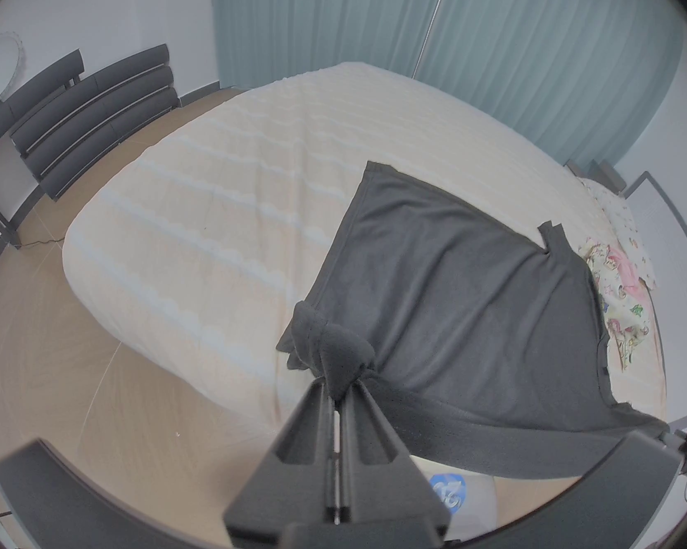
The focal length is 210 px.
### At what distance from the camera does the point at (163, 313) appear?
16.6 centimetres.

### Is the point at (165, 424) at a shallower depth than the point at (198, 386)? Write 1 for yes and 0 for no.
0

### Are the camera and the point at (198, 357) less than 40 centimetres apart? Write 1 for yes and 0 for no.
1

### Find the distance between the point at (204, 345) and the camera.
16.5 centimetres.

